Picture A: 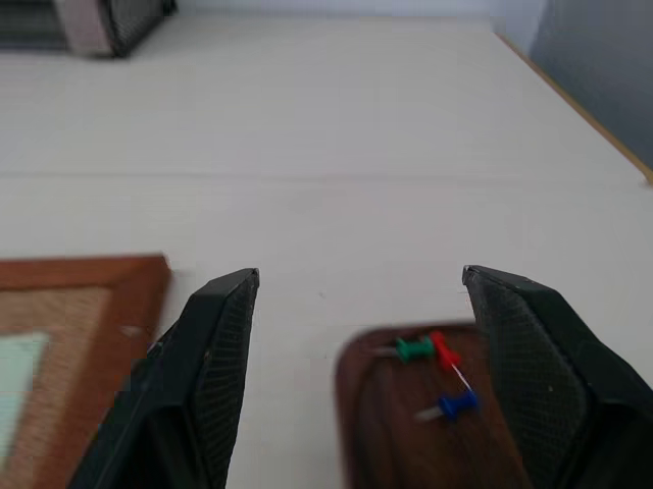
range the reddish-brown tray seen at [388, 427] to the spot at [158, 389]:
107 mm.
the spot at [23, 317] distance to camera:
161 mm.
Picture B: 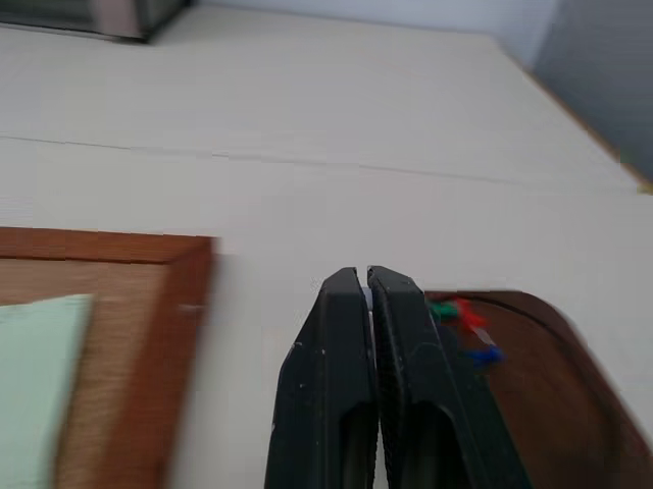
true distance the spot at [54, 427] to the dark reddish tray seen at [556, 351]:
186 mm.
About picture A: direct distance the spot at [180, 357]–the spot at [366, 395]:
104 mm.
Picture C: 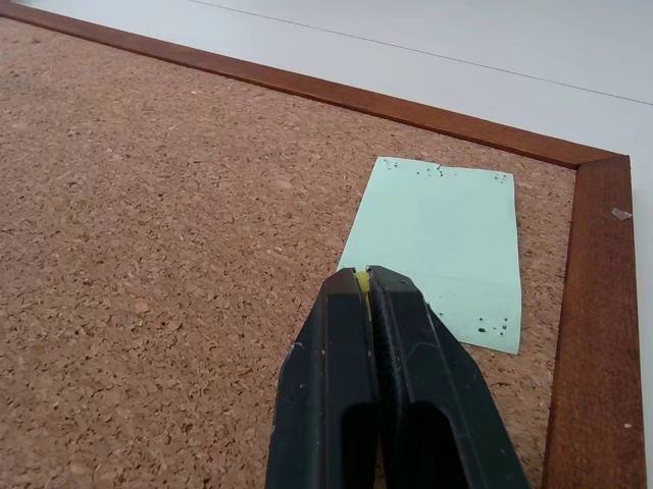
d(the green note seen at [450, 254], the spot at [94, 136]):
147 mm.
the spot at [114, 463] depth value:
81 mm.
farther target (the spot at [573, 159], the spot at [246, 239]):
The spot at [573, 159].
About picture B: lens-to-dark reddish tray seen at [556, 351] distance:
166 mm.
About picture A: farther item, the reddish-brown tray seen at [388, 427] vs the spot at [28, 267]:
The spot at [28, 267].
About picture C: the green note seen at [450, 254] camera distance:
124 mm.
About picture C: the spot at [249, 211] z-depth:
135 mm.
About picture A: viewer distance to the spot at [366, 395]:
152 mm.
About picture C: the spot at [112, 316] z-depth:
105 mm.
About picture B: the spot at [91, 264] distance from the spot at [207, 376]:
75 mm.
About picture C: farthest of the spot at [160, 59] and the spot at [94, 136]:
The spot at [160, 59].
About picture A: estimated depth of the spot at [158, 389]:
60 mm.
